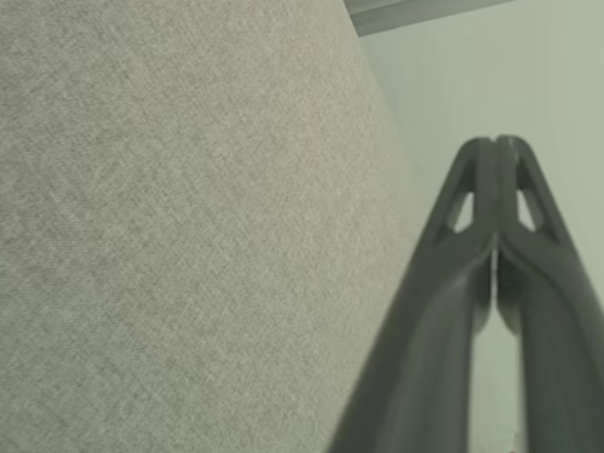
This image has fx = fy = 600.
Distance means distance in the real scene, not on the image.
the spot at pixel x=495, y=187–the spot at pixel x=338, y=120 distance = 12 in
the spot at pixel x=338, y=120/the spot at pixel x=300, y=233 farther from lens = the spot at pixel x=338, y=120
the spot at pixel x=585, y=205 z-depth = 34 in
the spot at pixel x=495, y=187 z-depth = 3 in
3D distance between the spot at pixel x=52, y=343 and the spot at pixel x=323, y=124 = 8 in
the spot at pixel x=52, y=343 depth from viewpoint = 8 in
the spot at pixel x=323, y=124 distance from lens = 14 in
